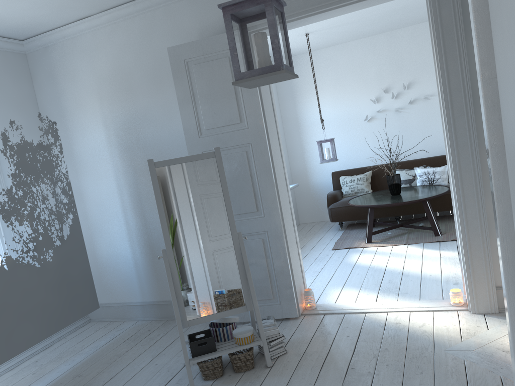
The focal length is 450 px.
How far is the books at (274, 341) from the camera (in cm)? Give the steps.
Endpoints: (267, 342), (285, 338)
Real span: about 13.0 cm
Span in the image = sqrt((285 - 267)^2 + (342 - 338)^2) = 18 px
Distance from the camera = focal length * real span / span in the image = 450 * 13.0 / 18 = 325.0 cm
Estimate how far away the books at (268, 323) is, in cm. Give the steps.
Endpoints: (267, 316), (272, 330)
Real span: about 10.1 cm
Span in the image = sqrt((272 - 267)^2 + (330 - 316)^2) = 15 px
Distance from the camera = focal length * real span / span in the image = 450 * 10.1 / 15 = 303.0 cm
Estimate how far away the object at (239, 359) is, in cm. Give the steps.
Endpoints: (230, 361), (253, 354)
Real span: about 16.7 cm
Span in the image = sqrt((253 - 230)^2 + (361 - 354)^2) = 24 px
Distance from the camera = focal length * real span / span in the image = 450 * 16.7 / 24 = 313.1 cm
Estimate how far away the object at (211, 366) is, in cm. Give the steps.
Endpoints: (196, 364), (222, 357)
Real span: about 18.0 cm
Span in the image = sqrt((222 - 196)^2 + (364 - 357)^2) = 27 px
Distance from the camera = focal length * real span / span in the image = 450 * 18.0 / 27 = 300.0 cm
